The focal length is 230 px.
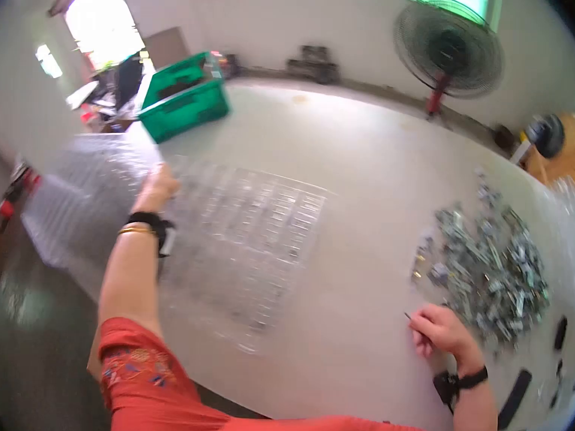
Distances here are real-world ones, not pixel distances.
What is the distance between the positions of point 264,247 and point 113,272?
277 millimetres

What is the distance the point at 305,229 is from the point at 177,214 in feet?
0.975

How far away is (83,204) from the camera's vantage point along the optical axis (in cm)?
35.9

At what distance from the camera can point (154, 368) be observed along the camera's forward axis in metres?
0.185

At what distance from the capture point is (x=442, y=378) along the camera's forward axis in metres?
0.278

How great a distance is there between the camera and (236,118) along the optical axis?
0.690m

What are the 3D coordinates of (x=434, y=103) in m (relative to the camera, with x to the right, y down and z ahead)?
(0.678, -0.521, 0.816)

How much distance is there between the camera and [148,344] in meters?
0.203

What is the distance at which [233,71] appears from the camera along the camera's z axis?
229.5 centimetres

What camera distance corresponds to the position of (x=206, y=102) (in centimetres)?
62.0

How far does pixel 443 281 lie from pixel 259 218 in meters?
0.409

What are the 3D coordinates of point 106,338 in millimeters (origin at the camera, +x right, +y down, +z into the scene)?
(-213, 143, 181)

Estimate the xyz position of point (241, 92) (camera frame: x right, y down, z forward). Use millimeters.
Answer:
(-157, -440, 729)

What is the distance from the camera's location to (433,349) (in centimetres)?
31.0

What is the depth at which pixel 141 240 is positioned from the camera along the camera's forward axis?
295mm

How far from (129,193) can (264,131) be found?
0.430 m
